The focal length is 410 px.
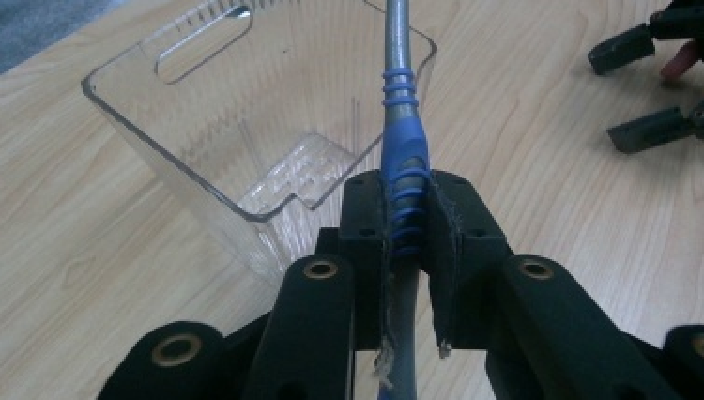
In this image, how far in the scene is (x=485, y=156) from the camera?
10.64 inches

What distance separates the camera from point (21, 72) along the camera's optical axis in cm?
32.5

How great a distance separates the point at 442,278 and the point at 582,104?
0.28m

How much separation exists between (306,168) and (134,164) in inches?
4.54

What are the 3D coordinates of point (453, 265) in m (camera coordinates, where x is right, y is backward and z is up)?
(0.020, -0.078, -0.013)

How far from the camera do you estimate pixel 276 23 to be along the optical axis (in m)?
0.21

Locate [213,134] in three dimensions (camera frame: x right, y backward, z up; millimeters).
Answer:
(-71, -212, 34)

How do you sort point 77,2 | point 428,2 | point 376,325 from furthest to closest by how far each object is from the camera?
point 77,2
point 428,2
point 376,325

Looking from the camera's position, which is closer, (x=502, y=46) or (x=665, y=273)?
(x=665, y=273)

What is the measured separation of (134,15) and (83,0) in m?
1.39

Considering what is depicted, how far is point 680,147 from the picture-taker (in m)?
0.27

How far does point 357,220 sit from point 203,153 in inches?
6.03

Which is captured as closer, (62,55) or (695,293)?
(695,293)

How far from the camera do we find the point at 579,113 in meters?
0.29

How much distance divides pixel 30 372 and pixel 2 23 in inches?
64.89

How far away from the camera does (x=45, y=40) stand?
4.289 feet

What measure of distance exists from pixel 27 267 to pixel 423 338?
0.23m

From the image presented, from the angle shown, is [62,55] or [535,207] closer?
[535,207]

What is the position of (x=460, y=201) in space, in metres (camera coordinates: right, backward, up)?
(0.025, -0.091, 0.000)

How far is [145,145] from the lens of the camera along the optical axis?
14.3 centimetres

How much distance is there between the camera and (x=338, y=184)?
0.16 meters

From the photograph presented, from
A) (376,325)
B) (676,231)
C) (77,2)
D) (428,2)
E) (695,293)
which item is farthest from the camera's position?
(77,2)

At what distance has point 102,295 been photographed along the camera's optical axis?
227mm
